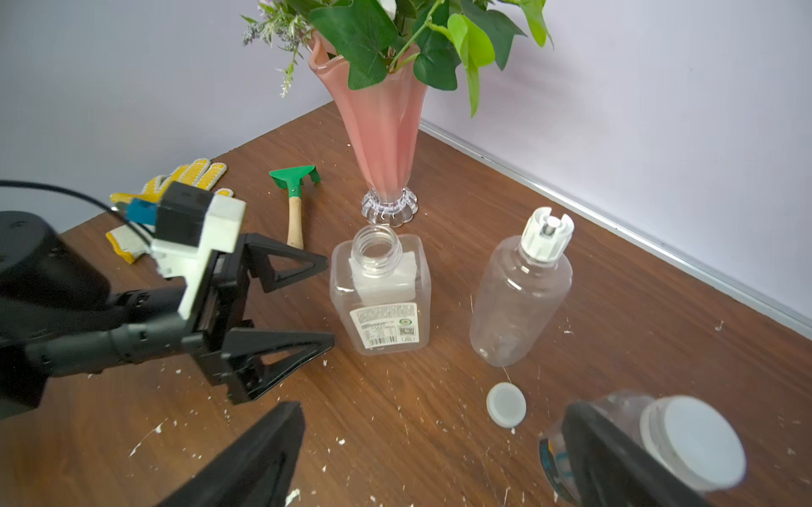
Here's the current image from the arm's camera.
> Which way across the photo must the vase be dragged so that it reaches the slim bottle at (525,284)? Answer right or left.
right
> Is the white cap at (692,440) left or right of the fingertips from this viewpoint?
right
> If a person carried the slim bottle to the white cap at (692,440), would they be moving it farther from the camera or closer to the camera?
closer
